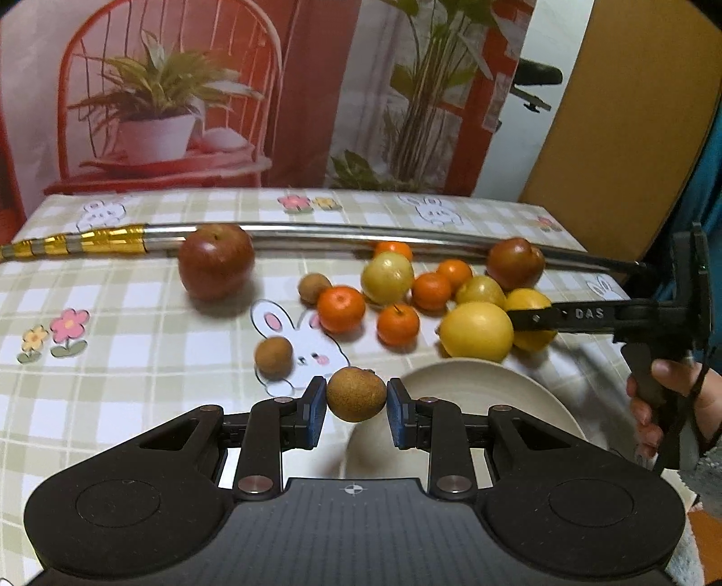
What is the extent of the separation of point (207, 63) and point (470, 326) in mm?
580

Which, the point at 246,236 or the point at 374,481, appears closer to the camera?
the point at 374,481

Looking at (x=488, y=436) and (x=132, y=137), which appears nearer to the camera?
(x=488, y=436)

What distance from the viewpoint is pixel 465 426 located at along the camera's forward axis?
0.093 metres

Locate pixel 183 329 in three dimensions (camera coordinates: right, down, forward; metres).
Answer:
(-0.145, 0.022, 0.261)

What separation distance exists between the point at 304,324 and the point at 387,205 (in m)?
0.272

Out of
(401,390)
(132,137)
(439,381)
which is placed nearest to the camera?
(401,390)

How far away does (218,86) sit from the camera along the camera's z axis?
472mm

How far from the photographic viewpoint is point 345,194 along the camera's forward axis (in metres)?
0.494

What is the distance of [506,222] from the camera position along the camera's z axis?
539 mm

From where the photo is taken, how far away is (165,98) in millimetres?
446

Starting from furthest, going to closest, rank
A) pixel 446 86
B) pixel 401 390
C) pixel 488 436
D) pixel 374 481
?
pixel 446 86 > pixel 401 390 > pixel 488 436 > pixel 374 481

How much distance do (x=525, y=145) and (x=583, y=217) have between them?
0.522 m

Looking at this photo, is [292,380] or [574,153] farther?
[574,153]

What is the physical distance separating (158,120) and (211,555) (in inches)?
25.98

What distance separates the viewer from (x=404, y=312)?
0.285 meters

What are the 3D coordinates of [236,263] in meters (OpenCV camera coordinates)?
(-0.097, -0.033, 0.265)

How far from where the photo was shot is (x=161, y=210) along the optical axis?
376 mm

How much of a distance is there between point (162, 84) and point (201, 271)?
17.67 inches

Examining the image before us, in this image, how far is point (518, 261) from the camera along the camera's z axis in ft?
1.142

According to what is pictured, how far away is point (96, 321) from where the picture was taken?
9.53 inches

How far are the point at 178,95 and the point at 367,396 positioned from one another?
0.604 metres

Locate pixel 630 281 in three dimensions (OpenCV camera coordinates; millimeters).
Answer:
(653, -55, 602)
